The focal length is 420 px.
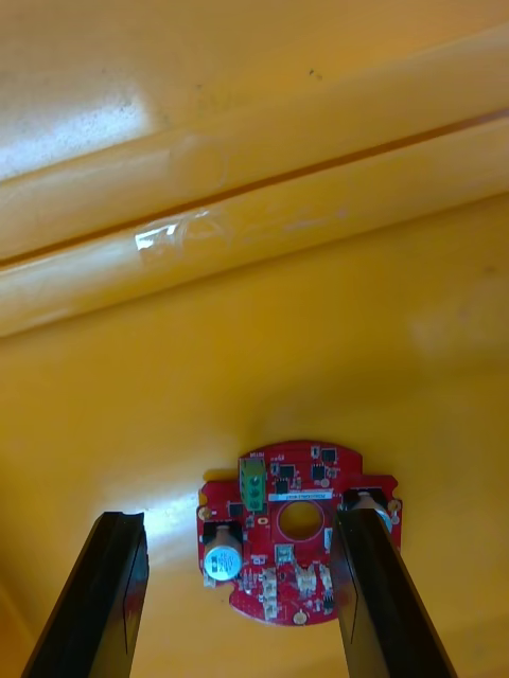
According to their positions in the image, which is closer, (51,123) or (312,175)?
(312,175)

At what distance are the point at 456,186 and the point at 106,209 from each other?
76 millimetres

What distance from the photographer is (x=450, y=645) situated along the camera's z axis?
0.22m

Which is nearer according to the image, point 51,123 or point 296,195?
point 296,195

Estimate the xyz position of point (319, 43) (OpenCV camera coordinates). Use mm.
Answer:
(25, -94, 136)

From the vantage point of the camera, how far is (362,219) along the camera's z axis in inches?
3.58

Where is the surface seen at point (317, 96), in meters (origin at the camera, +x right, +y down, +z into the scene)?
(0.015, -0.047, 0.083)

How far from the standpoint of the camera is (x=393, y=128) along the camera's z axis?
85mm

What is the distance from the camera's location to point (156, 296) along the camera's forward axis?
160mm

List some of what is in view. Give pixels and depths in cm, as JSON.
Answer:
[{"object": "board", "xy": [297, 540], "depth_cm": 18.5}]

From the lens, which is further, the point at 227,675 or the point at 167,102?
the point at 227,675

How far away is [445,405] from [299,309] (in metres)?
0.08

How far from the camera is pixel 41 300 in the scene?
9.5 cm

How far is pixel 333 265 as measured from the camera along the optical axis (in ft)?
0.52

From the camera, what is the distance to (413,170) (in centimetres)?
8.8

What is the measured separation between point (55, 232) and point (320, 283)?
99mm

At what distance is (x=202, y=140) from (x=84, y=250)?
0.04m

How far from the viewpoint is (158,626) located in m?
0.21
